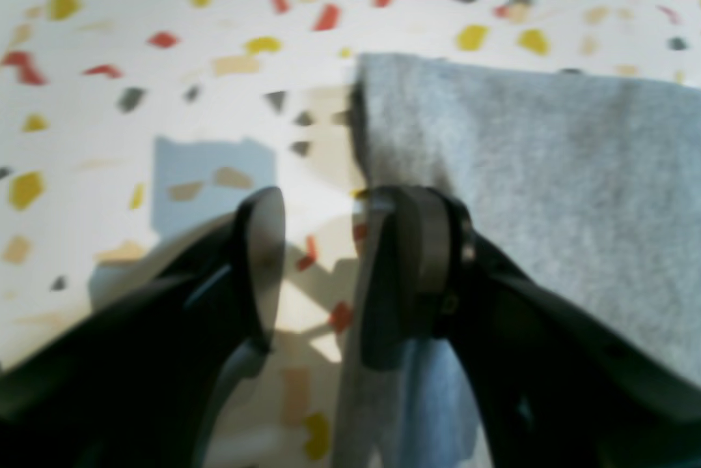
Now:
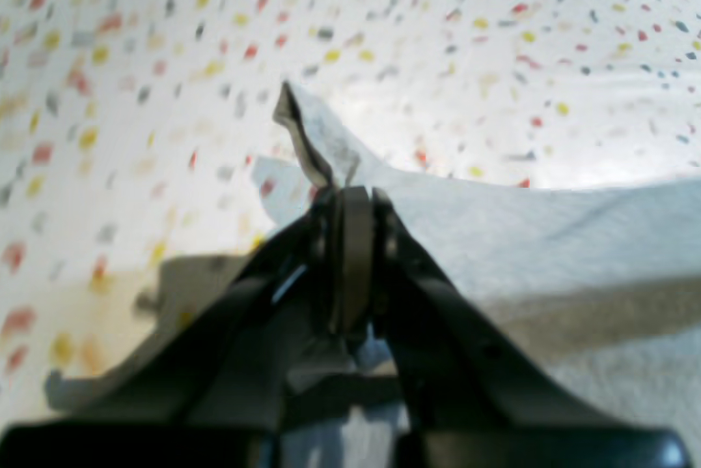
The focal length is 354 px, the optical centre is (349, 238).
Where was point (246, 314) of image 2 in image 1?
on the gripper
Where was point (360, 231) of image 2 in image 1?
moved
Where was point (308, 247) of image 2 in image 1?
on the gripper
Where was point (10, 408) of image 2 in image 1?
out of view
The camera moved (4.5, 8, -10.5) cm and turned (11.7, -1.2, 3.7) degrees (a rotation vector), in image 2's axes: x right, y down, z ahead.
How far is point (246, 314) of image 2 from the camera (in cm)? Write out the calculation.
In image 1: it moves with the camera, so can't triangulate
Depth by eye ≈ 7.1 cm
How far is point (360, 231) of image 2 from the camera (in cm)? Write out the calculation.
In image 1: it moved, so can't triangulate
Depth by eye ≈ 9.8 cm
